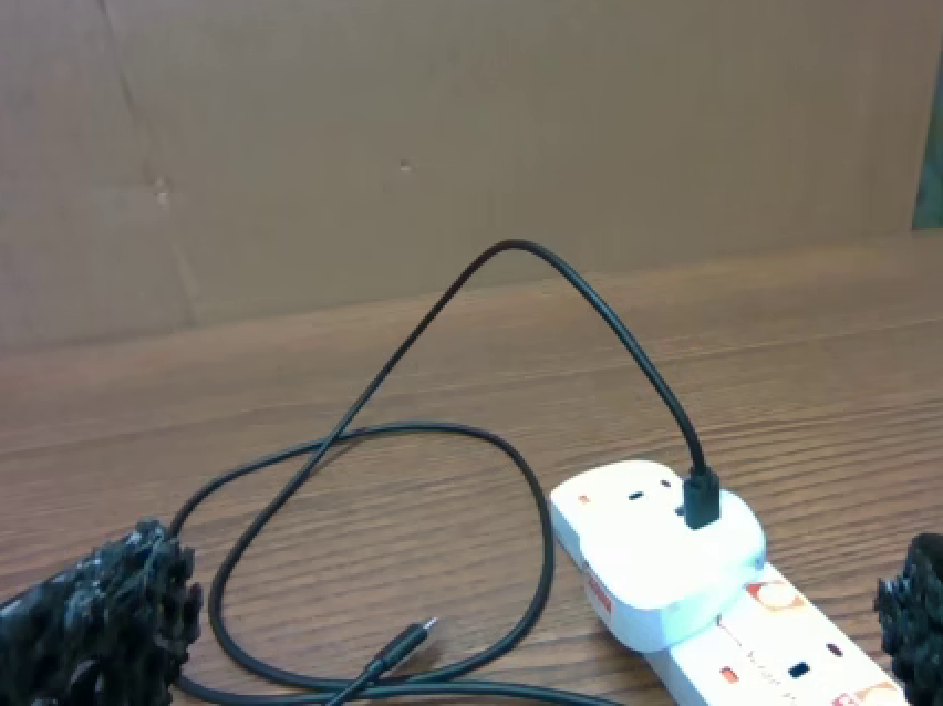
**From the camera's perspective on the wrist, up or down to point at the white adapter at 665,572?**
down

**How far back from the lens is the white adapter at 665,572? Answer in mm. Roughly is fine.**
approx. 265 millimeters

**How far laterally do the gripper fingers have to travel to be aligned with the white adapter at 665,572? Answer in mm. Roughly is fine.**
40 millimeters to the right

